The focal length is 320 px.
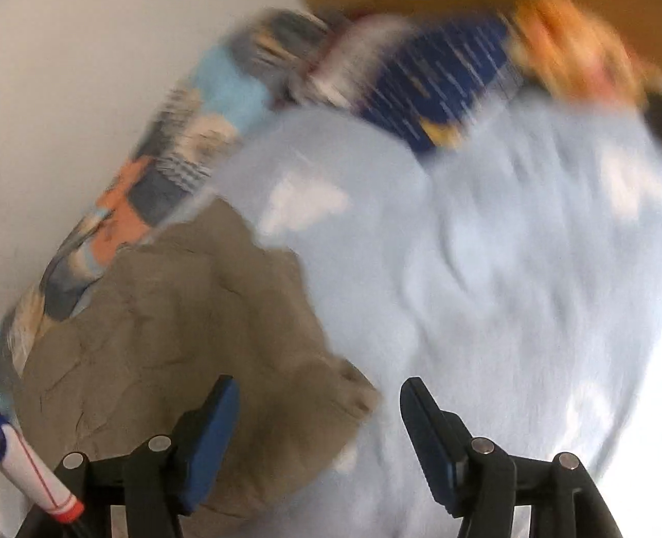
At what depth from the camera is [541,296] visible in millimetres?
203

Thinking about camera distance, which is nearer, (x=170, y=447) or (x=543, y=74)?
(x=170, y=447)

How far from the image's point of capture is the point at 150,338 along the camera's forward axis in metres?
0.229

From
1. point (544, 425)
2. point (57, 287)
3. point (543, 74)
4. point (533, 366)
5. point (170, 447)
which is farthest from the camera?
point (57, 287)

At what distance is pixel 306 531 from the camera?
0.170m

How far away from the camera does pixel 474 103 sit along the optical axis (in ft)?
1.161

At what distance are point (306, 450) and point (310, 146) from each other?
48.6cm

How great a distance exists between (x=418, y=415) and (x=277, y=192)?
0.415 m

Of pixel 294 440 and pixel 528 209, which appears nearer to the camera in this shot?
pixel 294 440

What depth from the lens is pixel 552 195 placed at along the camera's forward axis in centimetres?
24.5

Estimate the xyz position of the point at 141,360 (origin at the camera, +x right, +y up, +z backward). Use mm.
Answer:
(-153, -72, -216)

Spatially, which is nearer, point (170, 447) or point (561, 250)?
point (170, 447)

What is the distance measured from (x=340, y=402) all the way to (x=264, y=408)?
0.140ft

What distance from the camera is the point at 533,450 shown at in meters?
0.145

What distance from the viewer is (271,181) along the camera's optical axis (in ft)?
1.605

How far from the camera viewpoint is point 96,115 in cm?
81.6

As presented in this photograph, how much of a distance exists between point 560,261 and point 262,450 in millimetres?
257

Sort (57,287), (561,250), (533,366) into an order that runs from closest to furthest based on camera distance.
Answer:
(533,366)
(561,250)
(57,287)

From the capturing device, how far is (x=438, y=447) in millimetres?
70

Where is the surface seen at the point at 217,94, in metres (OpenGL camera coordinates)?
(-0.258, 0.415, -0.629)

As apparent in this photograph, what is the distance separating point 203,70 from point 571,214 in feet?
2.649

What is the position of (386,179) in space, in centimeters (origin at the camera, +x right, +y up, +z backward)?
(6.7, 10.9, -37.3)

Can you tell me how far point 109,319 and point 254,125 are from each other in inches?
23.77
